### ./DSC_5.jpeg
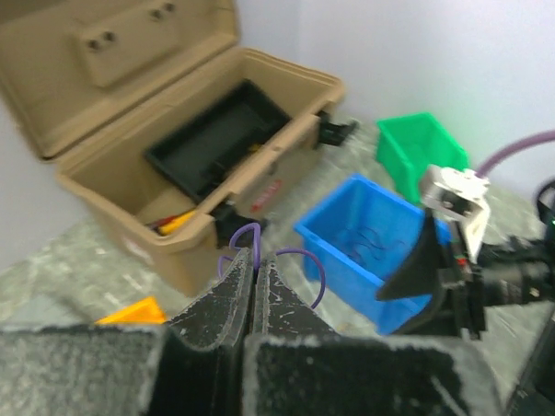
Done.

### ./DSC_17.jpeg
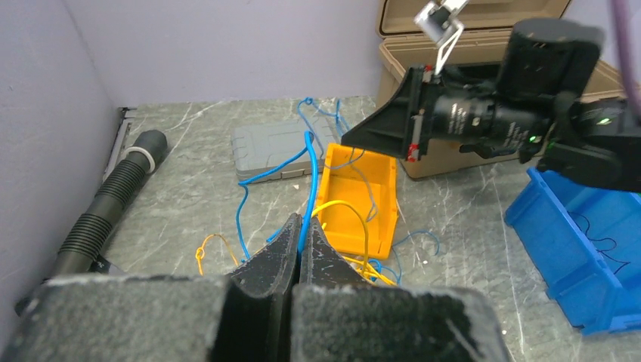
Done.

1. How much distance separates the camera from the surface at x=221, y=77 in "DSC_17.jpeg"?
I'd say 715 mm.
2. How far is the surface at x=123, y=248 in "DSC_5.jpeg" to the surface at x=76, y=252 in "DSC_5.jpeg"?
98 mm
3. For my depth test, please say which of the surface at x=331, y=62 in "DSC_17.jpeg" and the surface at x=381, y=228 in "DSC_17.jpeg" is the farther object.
The surface at x=331, y=62 in "DSC_17.jpeg", by depth.
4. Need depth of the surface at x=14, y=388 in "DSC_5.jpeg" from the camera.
Around 31 mm.
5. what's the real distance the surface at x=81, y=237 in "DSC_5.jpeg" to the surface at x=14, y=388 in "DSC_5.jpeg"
Approximately 743 mm.
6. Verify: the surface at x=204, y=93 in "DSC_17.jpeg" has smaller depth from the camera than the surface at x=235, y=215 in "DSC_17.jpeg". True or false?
false
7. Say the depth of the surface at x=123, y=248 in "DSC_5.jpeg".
Depth: 649 mm.
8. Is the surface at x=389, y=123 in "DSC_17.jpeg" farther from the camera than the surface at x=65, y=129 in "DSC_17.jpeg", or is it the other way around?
The surface at x=65, y=129 in "DSC_17.jpeg".
